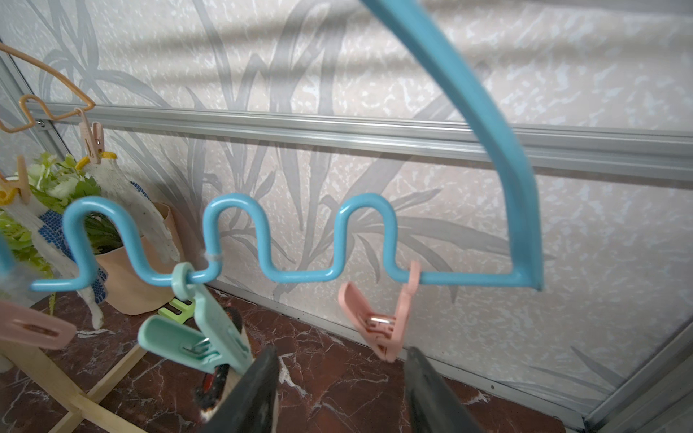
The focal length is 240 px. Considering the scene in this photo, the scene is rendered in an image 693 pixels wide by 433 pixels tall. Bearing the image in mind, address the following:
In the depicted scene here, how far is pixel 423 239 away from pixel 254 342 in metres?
0.385

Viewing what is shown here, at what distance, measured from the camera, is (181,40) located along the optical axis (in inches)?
14.13

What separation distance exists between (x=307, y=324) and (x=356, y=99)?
43.7 cm

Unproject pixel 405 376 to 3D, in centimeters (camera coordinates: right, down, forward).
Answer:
(2.6, 5.8, 9.5)

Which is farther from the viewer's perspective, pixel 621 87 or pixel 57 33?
pixel 57 33

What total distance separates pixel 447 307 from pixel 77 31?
0.781m

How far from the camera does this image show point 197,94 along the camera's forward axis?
0.396 metres

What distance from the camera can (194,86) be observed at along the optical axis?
390 mm

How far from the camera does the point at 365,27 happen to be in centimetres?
26.4

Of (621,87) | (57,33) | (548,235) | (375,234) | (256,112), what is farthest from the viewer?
(57,33)

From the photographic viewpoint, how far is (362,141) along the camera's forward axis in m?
0.284

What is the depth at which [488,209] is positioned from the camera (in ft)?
1.006

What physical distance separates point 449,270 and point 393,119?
230mm

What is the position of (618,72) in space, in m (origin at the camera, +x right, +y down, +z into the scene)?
(0.238, -0.115, 0.207)

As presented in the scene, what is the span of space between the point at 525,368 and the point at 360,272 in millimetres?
305

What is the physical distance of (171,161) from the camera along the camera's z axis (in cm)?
50.2

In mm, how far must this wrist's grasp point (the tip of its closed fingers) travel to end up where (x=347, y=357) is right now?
416

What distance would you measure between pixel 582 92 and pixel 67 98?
87.7 cm

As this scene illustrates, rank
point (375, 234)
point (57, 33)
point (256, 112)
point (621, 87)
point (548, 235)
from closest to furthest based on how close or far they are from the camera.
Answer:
1. point (621, 87)
2. point (548, 235)
3. point (256, 112)
4. point (375, 234)
5. point (57, 33)

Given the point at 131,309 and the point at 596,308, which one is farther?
the point at 131,309

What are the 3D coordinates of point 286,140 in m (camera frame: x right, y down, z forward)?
(-0.069, -0.095, 0.320)

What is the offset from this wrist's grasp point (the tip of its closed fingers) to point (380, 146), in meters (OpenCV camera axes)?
(0.048, -0.127, 0.183)

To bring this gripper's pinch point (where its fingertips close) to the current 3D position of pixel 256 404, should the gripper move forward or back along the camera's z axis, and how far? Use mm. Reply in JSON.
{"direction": "back", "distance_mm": 22}

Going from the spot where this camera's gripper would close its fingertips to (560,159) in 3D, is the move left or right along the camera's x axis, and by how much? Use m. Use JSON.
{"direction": "right", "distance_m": 0.199}

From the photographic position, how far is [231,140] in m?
0.417

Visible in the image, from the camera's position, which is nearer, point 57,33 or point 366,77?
point 366,77

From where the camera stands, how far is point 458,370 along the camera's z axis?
445mm
